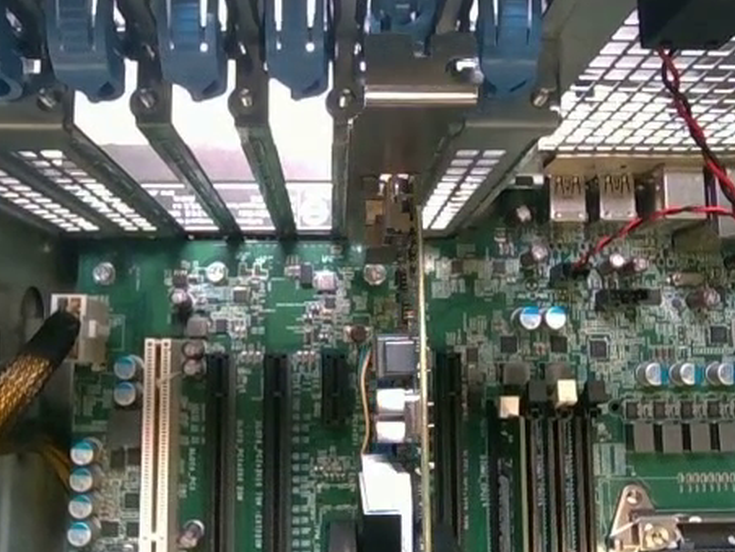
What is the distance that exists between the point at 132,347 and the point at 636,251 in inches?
7.51

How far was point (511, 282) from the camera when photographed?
242 mm

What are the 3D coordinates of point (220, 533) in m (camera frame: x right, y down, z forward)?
(-0.052, 0.091, 0.221)

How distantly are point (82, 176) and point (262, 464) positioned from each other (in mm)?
118

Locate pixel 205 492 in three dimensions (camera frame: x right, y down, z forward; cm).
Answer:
(-5.8, 7.7, 22.3)

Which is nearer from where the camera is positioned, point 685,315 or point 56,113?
point 56,113

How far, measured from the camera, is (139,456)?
0.22 meters

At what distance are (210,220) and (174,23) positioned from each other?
4.08 inches

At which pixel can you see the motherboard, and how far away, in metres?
[604,326], 0.241 metres

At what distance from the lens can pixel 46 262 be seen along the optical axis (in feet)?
0.74

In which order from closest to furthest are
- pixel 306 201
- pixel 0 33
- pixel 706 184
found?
pixel 0 33, pixel 306 201, pixel 706 184

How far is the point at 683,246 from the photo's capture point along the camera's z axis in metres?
0.25

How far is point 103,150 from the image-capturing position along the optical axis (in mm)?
149

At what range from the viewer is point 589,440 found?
0.23 meters

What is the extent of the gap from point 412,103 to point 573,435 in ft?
0.50

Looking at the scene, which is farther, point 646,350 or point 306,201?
point 646,350

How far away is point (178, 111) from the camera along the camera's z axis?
5.26 inches

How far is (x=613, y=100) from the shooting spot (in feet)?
0.56
